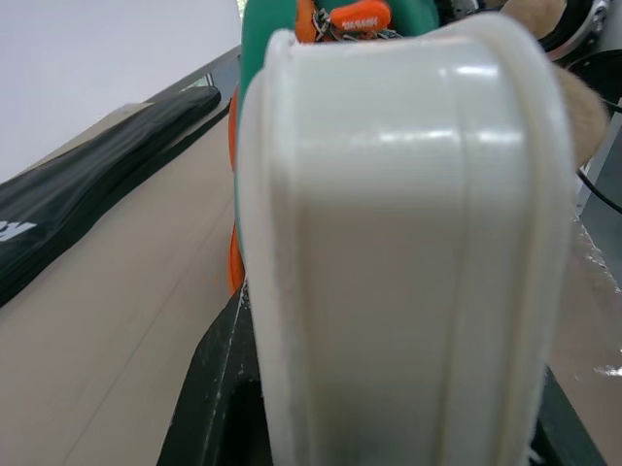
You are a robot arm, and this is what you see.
The z-distance from the camera to pixel [83, 436] is 25.1 cm.
The depth at the white box near [397, 262] is 6.0 cm.
The distance between the lens and pixel [208, 106] is 66.3 cm.
Along the camera's viewing axis, pixel [144, 122] is 59.3 cm out.
Along the camera's viewing axis, pixel [361, 256] is 5.9 cm out.
Straight-line distance, the white box near [397, 262] to pixel [578, 22]: 30.5 cm.
